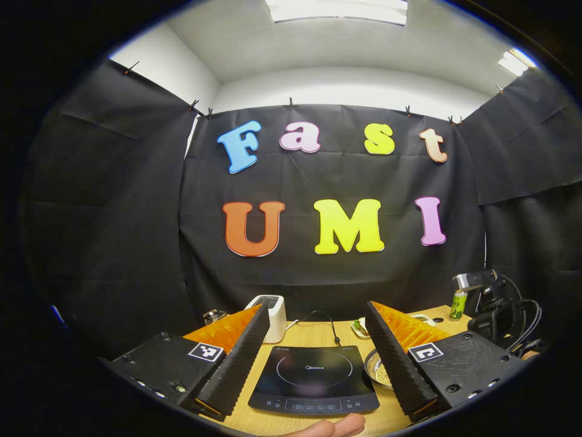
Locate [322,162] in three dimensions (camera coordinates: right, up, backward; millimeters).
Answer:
(163, 343, -992)

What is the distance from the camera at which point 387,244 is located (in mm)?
860

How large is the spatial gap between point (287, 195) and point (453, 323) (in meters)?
1.024

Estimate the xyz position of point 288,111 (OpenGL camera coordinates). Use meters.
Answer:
(-0.046, 0.772, -1.075)

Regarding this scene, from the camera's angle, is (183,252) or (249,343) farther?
(183,252)

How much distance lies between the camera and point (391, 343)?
0.073 meters

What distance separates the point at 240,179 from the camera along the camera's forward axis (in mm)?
992

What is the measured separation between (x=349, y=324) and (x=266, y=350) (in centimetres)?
37.8

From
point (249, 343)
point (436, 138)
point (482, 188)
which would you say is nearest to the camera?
point (249, 343)

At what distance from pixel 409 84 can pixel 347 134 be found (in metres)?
1.047

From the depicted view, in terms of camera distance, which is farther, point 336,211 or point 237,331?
point 336,211

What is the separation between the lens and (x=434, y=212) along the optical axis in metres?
0.830

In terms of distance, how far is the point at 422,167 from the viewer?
882 mm

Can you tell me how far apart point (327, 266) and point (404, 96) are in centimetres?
156.7

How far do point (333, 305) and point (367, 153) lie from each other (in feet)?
3.058

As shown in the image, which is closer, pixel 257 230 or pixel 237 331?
pixel 237 331

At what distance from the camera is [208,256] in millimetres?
886

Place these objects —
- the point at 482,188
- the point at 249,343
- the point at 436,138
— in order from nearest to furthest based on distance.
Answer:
the point at 249,343 < the point at 482,188 < the point at 436,138

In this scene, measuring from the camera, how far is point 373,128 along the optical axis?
0.990 metres

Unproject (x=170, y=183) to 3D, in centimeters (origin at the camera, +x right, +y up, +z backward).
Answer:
(-62.4, 19.9, -84.2)

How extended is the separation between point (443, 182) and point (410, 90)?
1.041m

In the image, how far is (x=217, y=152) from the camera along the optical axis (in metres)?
1.023

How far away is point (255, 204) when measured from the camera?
0.963 metres
